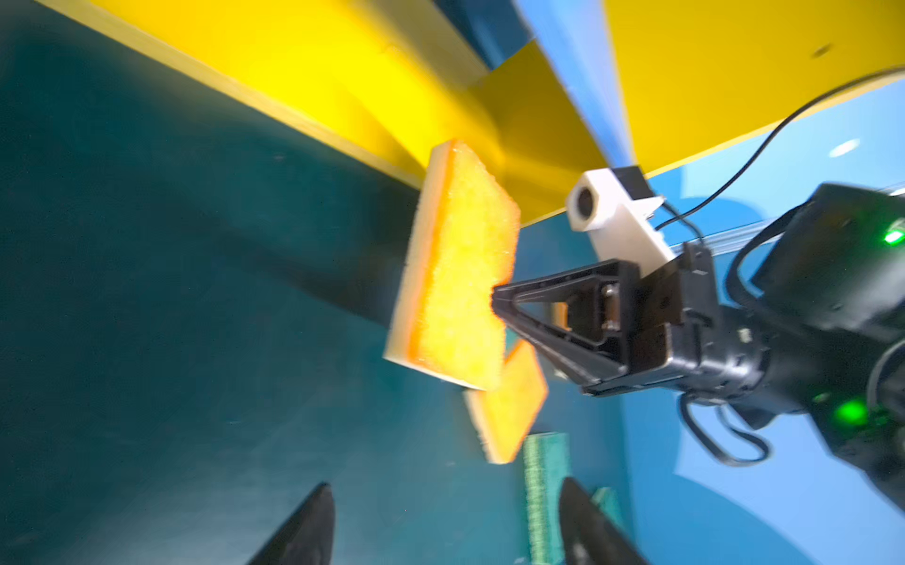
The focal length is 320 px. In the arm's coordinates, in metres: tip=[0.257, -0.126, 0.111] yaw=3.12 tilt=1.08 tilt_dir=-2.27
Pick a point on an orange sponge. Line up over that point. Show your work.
Orange sponge: pixel (448, 334)
Spot straight below the gripper: (282, 466)
Error right in the image ≈ 0.038 m
Error up in the image ≈ 0.058 m
Image right, in the arm's axes = (cos(yaw), sin(yaw)) = (cos(3.12), sin(3.12)) = (-1.000, 0.022)
Image up, in the arm's axes = (-sin(yaw), cos(yaw)) = (-0.022, -1.000)
Move = error right · image right + error up · image up = 0.038 · (-1.000, 0.022) + 0.058 · (-0.022, -1.000) = (-0.039, -0.057) m
Goal = tip + move = (0.257, -0.126) + (-0.039, -0.057) = (0.218, -0.183) m
Distance to move = √((-0.039)² + (-0.057)²) = 0.069 m
Already lined up (within 0.02 m)? 0.069 ≥ 0.02, so no
